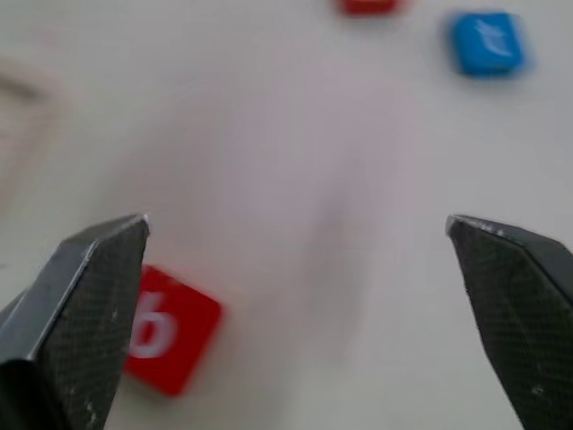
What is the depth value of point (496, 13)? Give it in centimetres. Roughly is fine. 20 cm
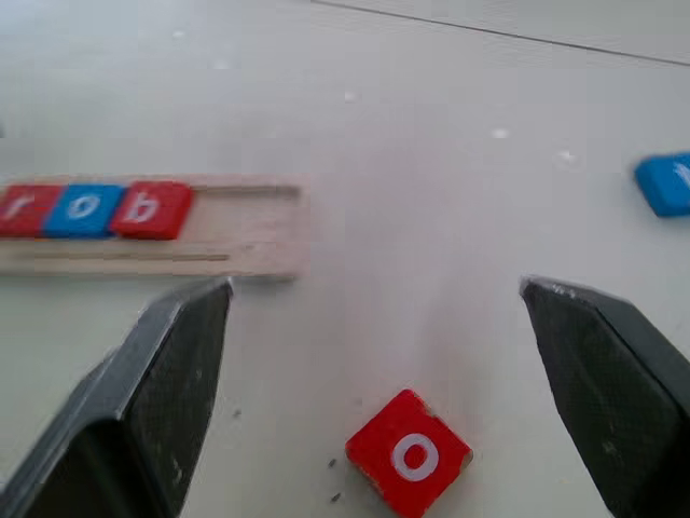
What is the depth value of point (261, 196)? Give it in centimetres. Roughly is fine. 21 cm
